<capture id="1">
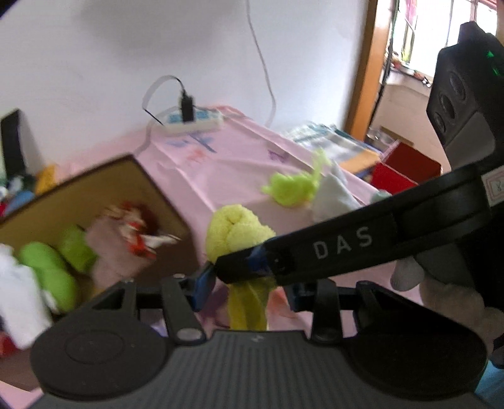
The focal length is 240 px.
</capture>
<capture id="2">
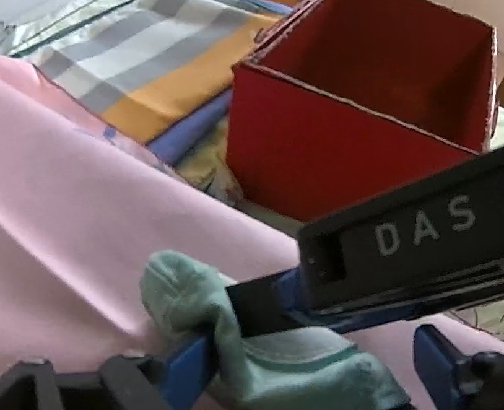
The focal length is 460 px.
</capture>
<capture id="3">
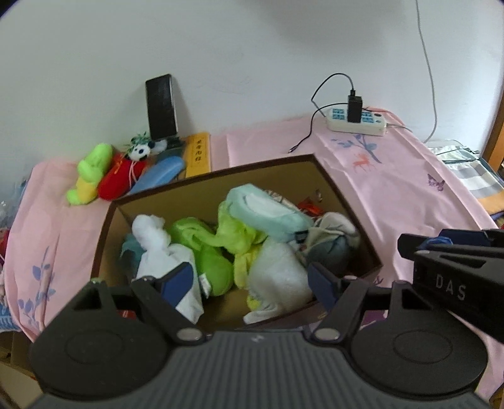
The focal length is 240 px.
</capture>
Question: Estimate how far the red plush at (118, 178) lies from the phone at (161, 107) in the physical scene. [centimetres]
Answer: 19.5 centimeters

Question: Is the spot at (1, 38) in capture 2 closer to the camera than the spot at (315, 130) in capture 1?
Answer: yes

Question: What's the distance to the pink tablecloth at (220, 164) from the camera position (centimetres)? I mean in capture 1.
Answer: 47.8 centimeters

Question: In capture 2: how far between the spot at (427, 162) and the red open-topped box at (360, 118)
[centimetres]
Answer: 5.5 centimeters

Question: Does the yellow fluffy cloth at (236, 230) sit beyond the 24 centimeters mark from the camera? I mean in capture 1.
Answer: no

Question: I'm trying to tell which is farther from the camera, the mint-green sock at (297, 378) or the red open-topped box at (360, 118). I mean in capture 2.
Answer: the red open-topped box

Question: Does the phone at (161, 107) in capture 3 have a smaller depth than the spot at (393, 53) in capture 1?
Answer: yes

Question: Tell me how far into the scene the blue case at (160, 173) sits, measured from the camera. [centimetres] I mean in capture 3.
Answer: 45.3 centimeters

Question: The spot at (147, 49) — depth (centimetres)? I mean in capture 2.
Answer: 50.5 centimeters

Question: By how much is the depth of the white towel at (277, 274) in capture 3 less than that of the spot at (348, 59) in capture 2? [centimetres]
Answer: 31.2 centimeters

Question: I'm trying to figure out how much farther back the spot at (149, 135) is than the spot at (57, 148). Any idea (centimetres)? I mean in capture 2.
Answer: 14.9 centimeters

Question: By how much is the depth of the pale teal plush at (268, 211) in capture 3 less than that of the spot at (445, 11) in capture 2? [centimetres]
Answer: 20.0 centimeters

